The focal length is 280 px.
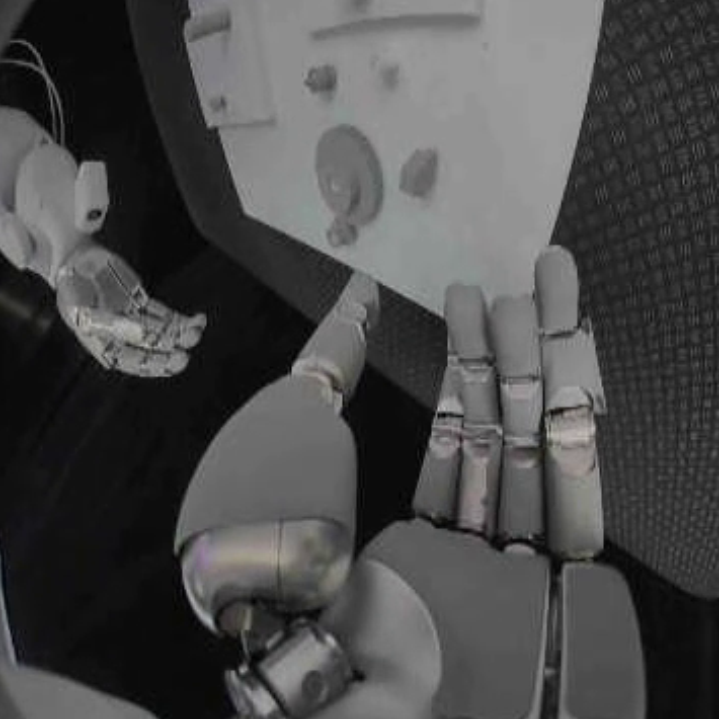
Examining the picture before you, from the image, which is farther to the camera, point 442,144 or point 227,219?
point 227,219

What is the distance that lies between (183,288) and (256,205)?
3.856 feet

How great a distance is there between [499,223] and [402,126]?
7.2 centimetres

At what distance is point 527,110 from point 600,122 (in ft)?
0.111

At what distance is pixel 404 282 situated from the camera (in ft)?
0.696

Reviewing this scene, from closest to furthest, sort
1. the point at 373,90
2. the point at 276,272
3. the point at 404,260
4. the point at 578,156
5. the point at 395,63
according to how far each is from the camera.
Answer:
the point at 578,156 < the point at 395,63 < the point at 373,90 < the point at 404,260 < the point at 276,272

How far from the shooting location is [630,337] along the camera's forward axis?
0.341ft

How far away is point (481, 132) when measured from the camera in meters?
0.109

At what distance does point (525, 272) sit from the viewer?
136mm

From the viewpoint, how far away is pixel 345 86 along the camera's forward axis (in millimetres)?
141

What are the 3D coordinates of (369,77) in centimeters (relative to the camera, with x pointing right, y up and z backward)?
(0.1, 13.1, -12.8)

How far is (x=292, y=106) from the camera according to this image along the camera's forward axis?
17.8 cm

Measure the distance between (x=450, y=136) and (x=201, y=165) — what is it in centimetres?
43.8

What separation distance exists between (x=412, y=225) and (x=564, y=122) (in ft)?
0.356

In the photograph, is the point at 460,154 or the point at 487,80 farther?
the point at 460,154

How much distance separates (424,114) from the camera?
0.122m

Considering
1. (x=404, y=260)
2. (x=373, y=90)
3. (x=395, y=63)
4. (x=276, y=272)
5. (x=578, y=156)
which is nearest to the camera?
(x=578, y=156)

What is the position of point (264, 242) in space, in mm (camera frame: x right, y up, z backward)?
(-138, 132, -369)

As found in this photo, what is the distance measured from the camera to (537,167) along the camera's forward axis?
0.327 ft

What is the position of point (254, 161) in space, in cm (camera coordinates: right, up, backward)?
(-11.8, 16.9, -25.8)

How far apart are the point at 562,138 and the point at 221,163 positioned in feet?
1.311

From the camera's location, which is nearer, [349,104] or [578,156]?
[578,156]

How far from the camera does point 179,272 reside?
4.179 feet
